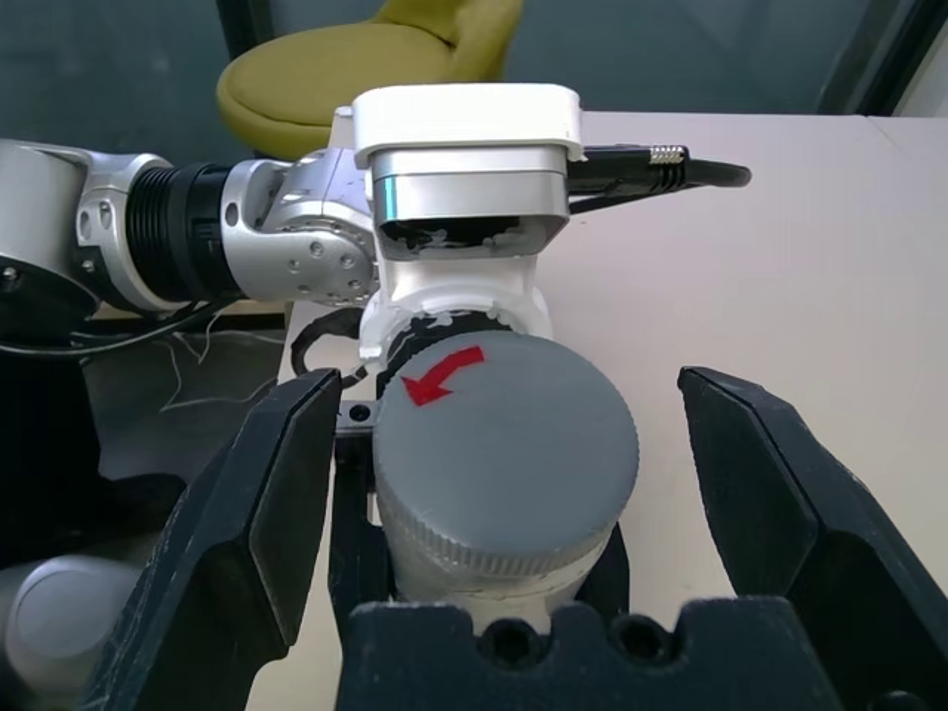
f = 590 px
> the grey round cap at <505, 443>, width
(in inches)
Approx. 1.9 inches
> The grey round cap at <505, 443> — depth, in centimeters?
Approx. 10.6 centimeters
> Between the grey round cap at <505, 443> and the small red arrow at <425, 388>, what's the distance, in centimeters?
Approx. 2.0 centimeters
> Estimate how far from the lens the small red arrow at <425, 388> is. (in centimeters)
Approx. 11.5 centimeters
